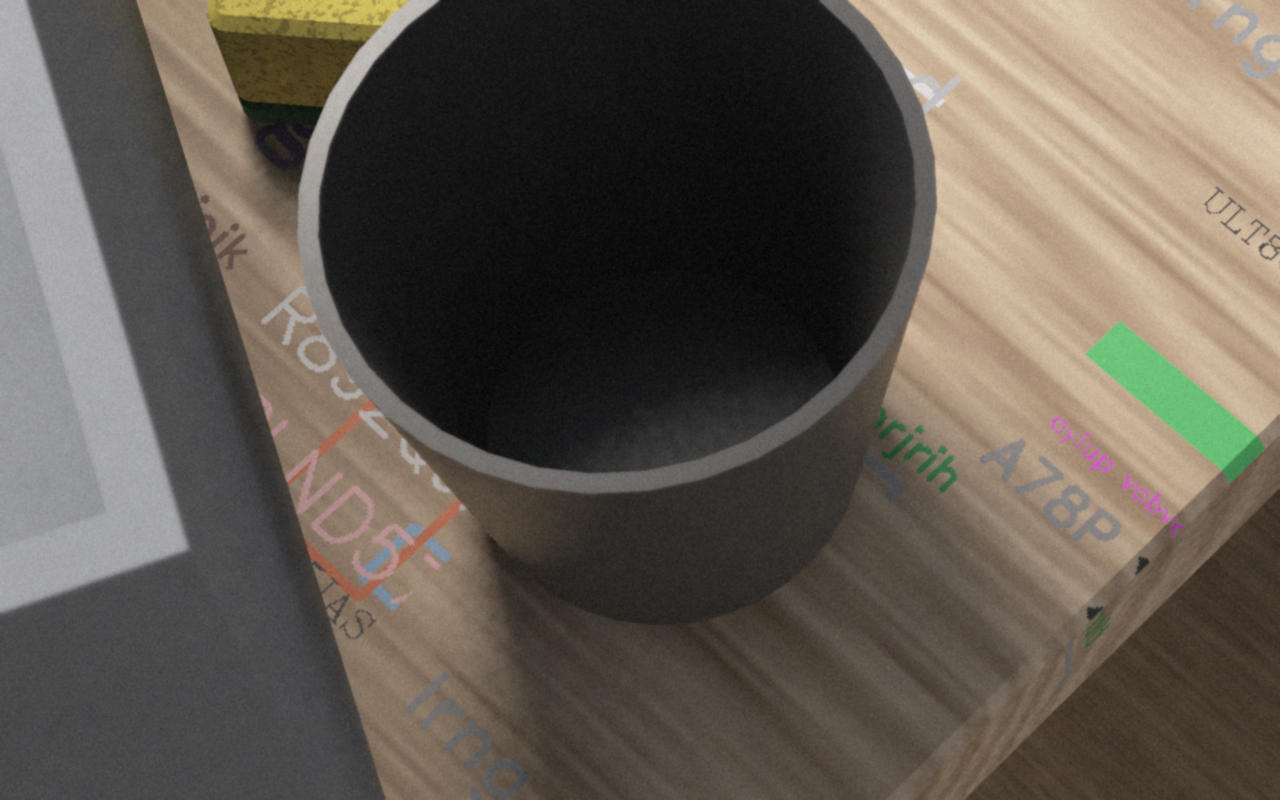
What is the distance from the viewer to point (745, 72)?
57.3cm

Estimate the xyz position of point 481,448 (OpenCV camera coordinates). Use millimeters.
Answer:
(-26, 8, 609)

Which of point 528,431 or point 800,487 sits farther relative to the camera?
point 528,431

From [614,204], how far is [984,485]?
0.245 feet

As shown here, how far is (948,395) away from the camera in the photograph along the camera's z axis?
61.3 cm

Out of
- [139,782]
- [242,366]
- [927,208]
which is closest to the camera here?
[139,782]

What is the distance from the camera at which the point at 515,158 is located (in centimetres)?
58.9

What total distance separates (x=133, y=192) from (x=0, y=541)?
155 millimetres

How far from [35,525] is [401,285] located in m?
0.084

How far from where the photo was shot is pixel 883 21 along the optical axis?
644mm

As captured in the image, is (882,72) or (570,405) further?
(570,405)

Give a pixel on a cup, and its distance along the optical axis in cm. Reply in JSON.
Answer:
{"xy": [626, 276], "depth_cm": 62.3}

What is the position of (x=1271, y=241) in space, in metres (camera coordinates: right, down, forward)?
(0.104, -0.026, 0.620)

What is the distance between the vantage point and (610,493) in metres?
0.518

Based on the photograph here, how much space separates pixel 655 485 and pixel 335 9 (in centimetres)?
13.4

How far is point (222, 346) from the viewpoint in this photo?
1.840 ft

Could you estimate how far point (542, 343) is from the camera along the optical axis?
620mm

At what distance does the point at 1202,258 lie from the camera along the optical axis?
0.619 m
